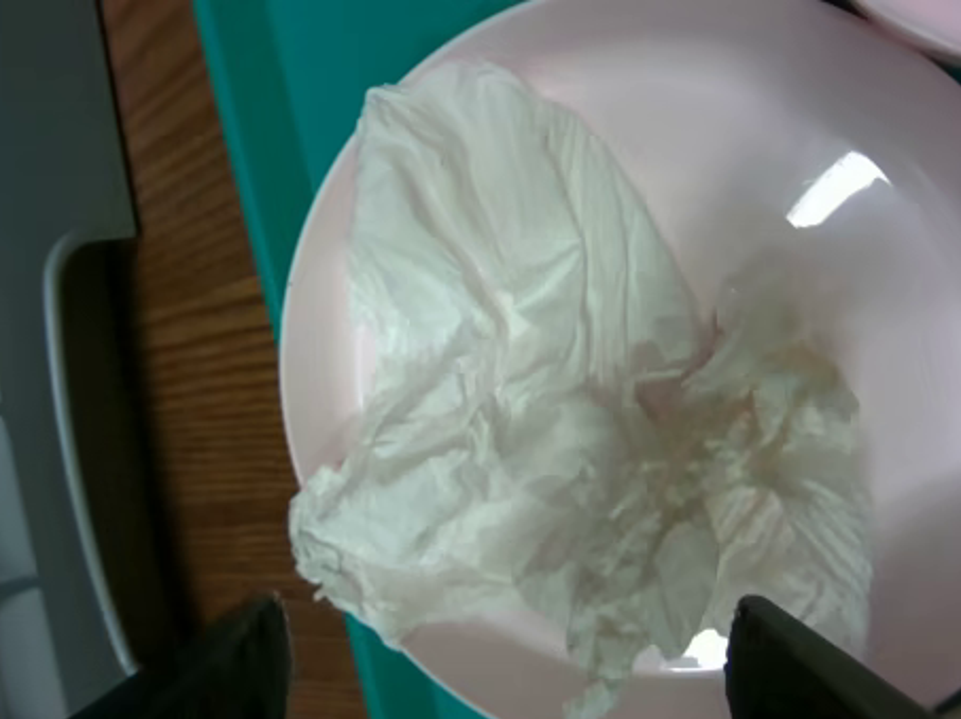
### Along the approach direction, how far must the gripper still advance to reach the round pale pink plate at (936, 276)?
Roughly 6.7 cm.

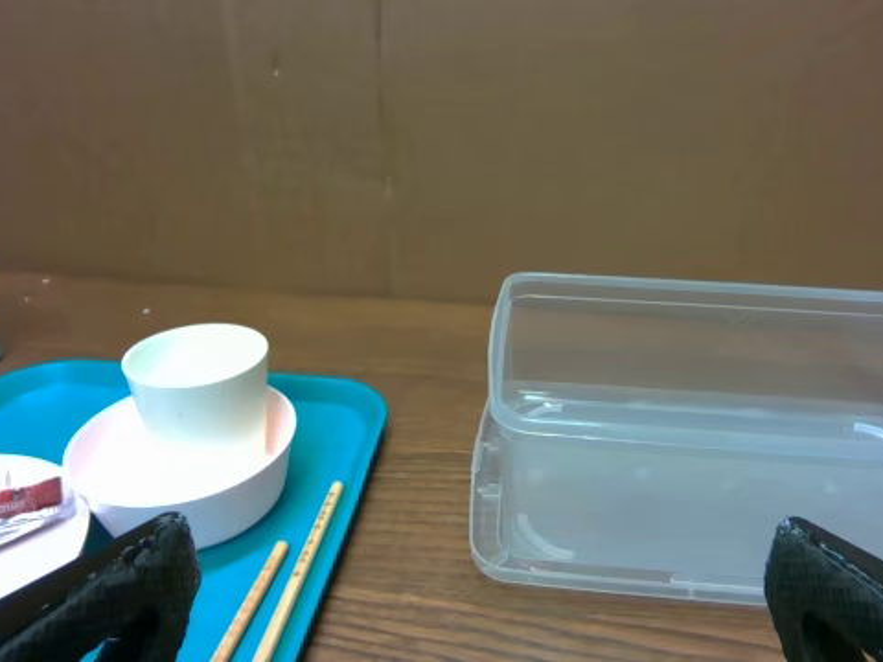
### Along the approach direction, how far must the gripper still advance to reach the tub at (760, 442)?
Roughly 14.5 cm.

